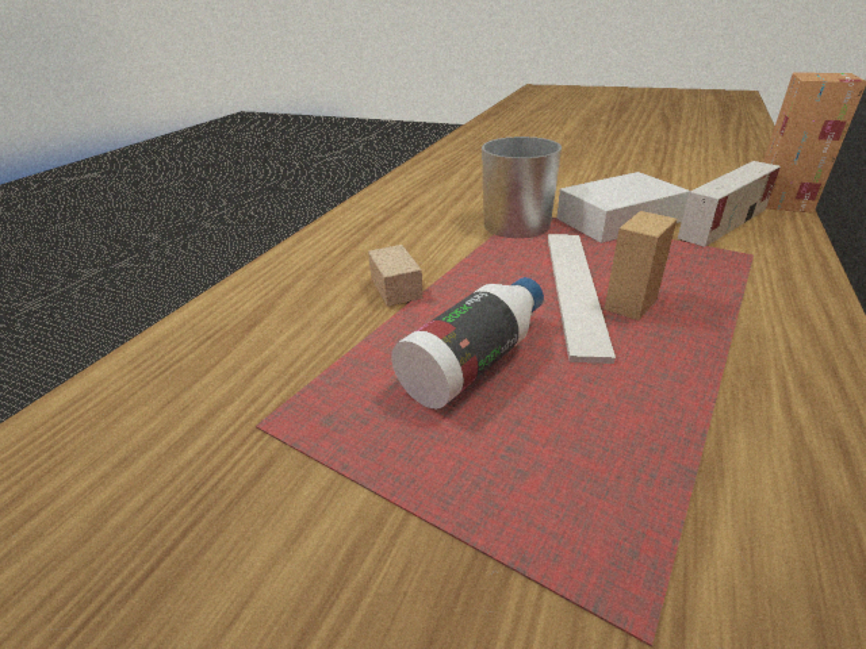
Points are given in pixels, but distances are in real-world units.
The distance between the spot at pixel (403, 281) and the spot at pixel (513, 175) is 18.7 cm.
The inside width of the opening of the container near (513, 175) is 8.5 cm.
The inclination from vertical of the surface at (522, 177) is 2 degrees.
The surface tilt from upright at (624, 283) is 0 degrees.
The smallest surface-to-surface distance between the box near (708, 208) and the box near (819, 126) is 0.7 cm.
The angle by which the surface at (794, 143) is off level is 90 degrees.
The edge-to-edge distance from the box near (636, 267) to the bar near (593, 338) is 0.5 cm.
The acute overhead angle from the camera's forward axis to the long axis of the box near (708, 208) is 52 degrees.
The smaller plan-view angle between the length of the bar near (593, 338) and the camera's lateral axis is 83 degrees.
